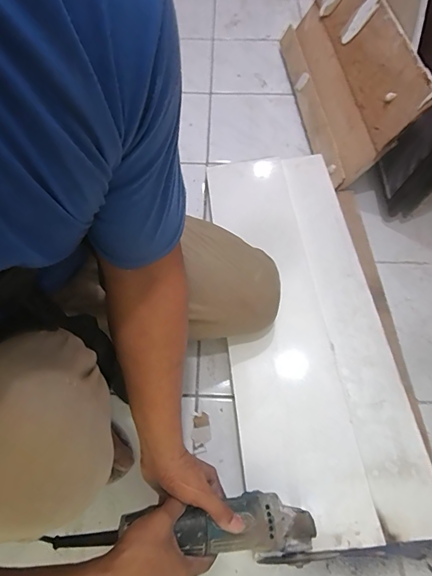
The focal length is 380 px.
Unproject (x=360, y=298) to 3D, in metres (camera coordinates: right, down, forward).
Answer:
(0.260, 0.022, 0.693)

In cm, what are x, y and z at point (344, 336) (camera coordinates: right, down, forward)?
(22.1, 8.6, 65.6)

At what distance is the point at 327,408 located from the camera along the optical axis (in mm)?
589

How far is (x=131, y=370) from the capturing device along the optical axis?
42.6cm

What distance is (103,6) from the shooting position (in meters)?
0.192

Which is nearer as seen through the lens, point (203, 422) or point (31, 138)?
point (31, 138)

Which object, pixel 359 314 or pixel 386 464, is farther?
pixel 359 314

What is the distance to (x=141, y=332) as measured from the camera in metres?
0.410

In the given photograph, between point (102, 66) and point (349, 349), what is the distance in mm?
565

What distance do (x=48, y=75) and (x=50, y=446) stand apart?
208mm

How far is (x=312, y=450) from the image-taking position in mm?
553

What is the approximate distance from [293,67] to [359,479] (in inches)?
42.25

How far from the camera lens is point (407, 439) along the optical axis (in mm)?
553

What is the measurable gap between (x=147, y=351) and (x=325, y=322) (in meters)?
0.374

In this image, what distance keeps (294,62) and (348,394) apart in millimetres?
964

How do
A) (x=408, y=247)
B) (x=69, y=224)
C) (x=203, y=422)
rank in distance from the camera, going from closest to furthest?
(x=69, y=224)
(x=203, y=422)
(x=408, y=247)

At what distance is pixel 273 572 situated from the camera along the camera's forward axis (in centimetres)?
49.7

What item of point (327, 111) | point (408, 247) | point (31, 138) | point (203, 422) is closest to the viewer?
point (31, 138)

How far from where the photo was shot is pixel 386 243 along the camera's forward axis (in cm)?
81.9

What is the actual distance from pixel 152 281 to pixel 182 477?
0.229 meters

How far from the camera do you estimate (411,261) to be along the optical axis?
2.592 ft

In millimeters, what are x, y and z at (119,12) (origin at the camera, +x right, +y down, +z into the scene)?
(-48, -134, 198)

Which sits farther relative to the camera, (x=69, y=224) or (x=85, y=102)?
(x=69, y=224)
